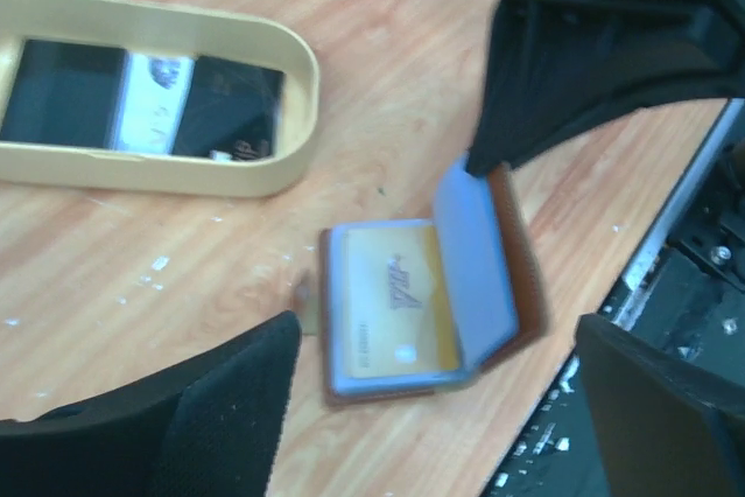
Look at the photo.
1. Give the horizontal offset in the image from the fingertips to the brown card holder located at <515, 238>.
right 3.2 centimeters
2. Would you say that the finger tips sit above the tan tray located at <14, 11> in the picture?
nope
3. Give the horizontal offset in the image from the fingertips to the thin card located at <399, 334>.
left 2.2 centimeters
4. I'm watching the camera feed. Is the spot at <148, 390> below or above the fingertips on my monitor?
below
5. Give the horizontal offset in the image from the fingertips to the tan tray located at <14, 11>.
left 23.7 centimeters
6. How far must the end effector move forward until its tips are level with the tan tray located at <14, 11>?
about 19.5 centimeters
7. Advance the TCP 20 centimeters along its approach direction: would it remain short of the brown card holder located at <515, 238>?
nope
